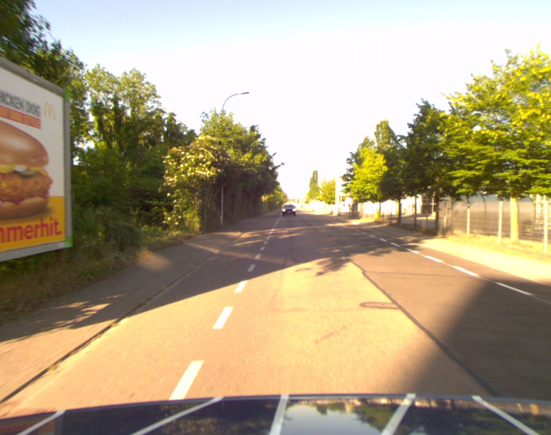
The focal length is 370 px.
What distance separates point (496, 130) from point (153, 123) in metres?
59.8

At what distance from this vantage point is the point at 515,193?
13856 millimetres

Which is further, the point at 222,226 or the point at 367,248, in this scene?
the point at 222,226

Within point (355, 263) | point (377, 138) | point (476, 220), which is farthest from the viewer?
point (377, 138)

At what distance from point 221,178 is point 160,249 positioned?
30.2ft

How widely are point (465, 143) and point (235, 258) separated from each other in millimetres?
9348

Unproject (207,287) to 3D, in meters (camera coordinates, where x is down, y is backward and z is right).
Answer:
(1.46, -7.90, -1.39)

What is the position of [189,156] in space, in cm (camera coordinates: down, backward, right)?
(-292, -1768, -397)

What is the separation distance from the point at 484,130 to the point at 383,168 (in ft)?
70.1

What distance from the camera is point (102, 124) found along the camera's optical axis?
204 feet

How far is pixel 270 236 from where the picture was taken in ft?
62.0

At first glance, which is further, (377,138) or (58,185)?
(377,138)

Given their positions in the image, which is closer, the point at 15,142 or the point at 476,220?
the point at 15,142

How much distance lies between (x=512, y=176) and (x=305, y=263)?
27.8 ft

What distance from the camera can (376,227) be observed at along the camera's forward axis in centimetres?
2672

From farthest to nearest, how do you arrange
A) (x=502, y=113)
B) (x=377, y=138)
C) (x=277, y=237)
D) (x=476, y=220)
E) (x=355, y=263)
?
(x=377, y=138) → (x=476, y=220) → (x=277, y=237) → (x=502, y=113) → (x=355, y=263)

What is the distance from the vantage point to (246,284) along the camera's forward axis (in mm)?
8017

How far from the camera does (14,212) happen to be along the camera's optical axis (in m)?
5.61

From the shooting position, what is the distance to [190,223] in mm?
18407

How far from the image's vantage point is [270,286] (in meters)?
7.58

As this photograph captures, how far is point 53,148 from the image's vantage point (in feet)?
21.5

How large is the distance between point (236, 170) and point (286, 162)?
17551 millimetres

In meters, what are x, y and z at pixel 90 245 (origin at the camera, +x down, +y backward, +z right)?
(0.60, -8.22, -3.98)
